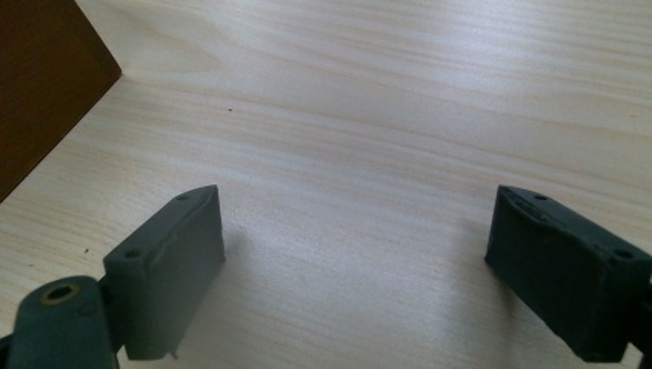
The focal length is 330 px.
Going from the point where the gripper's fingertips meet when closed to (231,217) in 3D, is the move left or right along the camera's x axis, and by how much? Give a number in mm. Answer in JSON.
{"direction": "left", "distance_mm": 40}

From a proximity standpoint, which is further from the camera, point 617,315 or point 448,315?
point 448,315

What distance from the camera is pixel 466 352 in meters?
0.09

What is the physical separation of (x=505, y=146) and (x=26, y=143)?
0.17 metres

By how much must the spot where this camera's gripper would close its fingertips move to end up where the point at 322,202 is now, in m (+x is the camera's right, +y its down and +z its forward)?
(-0.010, -0.003, 0.001)

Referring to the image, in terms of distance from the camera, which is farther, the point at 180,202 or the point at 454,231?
the point at 454,231

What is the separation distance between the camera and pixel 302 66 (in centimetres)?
14.3

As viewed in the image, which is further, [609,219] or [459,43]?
[459,43]

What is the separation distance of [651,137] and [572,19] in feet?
0.23

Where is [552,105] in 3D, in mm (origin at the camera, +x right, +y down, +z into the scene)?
(92, -32, 134)

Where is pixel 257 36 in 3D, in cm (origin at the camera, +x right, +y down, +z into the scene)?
(-3.0, -6.8, 15.1)

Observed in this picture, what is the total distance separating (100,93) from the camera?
0.13 m

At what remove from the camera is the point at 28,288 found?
98 mm

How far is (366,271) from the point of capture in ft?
0.34

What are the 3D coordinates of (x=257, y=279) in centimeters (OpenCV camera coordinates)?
(-2.0, 2.8, 10.1)

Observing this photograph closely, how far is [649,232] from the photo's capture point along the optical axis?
10.9 cm

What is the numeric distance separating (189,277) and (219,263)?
29 mm

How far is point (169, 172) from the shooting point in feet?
0.39

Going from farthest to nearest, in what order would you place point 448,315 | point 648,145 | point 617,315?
point 648,145 → point 448,315 → point 617,315

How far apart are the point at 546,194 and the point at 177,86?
14.6 cm

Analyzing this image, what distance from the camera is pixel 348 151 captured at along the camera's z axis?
12.3cm

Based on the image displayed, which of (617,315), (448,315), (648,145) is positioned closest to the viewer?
(617,315)

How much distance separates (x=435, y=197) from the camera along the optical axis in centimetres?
11.5

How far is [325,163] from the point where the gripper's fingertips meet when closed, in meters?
0.02

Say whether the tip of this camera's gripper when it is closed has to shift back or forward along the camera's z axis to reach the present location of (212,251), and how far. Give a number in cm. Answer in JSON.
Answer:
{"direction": "back", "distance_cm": 2.6}

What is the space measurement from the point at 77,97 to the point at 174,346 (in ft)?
0.35
